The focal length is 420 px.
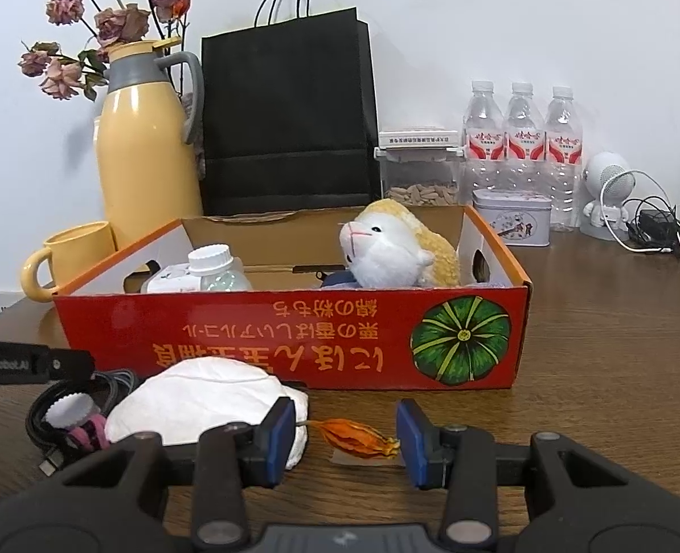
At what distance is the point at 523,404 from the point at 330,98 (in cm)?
45.1

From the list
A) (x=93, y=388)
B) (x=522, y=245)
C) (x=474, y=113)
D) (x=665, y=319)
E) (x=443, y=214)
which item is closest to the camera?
(x=93, y=388)

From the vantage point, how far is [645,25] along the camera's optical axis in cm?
45.6

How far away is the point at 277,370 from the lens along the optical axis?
0.831 ft

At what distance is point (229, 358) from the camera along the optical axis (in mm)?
254

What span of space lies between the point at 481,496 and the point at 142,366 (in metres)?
0.264

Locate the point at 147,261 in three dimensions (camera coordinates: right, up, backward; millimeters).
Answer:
(-187, 17, -384)

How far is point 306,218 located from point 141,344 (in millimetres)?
234

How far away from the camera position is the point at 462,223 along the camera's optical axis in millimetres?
420

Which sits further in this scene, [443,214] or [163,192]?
[163,192]

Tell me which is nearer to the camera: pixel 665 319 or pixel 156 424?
pixel 156 424

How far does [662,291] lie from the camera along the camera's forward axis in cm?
36.0

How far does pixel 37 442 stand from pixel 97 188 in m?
0.747

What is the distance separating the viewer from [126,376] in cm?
25.9

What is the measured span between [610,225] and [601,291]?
0.246 metres

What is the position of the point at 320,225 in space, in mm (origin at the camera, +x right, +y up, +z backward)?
(-21, 54, -445)

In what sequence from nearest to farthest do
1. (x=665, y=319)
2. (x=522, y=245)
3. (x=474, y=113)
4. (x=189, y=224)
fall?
(x=665, y=319) < (x=189, y=224) < (x=522, y=245) < (x=474, y=113)

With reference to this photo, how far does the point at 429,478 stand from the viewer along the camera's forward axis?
3.33 inches

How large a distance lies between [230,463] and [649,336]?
0.343 meters

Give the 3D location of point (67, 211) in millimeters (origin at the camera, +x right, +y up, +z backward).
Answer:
(-631, 162, -830)

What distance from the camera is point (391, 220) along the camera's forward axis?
29.7 cm

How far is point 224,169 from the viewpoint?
0.600 metres
